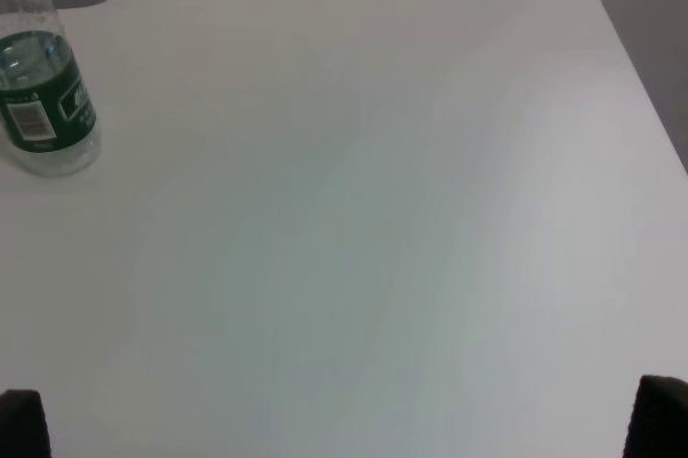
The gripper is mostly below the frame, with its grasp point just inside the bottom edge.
* **the bottle depth along approach from the gripper tips:** 31cm
* **jaw alignment to the bottle:** 17cm to the left and 1cm up
